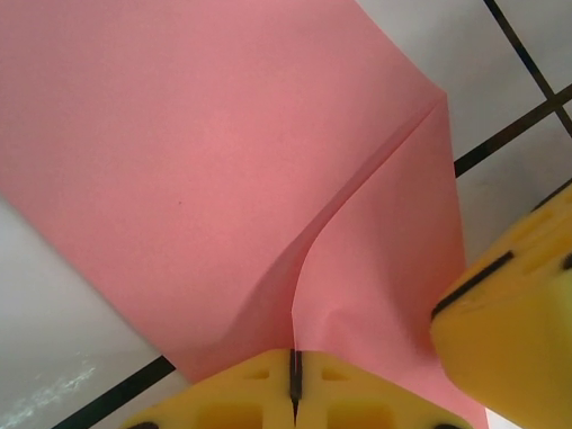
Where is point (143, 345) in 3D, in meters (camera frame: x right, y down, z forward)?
(-0.029, 0.027, 0.090)

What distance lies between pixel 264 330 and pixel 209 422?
0.090 ft

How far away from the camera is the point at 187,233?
0.317ft

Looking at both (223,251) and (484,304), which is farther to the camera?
(223,251)

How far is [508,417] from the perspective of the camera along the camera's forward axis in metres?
0.08

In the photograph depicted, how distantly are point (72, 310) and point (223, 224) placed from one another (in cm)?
3.5

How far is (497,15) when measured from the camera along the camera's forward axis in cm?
13.4

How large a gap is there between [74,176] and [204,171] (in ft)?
0.09

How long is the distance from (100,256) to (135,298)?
11 millimetres

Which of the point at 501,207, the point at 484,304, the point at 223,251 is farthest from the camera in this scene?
the point at 501,207

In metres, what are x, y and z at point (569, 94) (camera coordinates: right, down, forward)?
(0.088, -0.037, 0.135)

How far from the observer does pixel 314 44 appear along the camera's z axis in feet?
0.38

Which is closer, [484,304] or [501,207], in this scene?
[484,304]

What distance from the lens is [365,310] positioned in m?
0.10

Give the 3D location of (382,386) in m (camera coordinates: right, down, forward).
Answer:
(0.016, 0.029, 0.075)

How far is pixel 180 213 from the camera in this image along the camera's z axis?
0.10 meters

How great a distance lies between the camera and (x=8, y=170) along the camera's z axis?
9.0 centimetres

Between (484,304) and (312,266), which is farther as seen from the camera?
(312,266)

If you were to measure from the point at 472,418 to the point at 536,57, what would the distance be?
0.348ft

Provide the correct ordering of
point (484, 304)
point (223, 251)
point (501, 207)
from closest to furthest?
1. point (484, 304)
2. point (223, 251)
3. point (501, 207)

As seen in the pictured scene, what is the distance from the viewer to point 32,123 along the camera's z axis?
93 millimetres

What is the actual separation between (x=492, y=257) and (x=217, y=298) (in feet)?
0.20

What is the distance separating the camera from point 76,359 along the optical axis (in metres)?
0.09
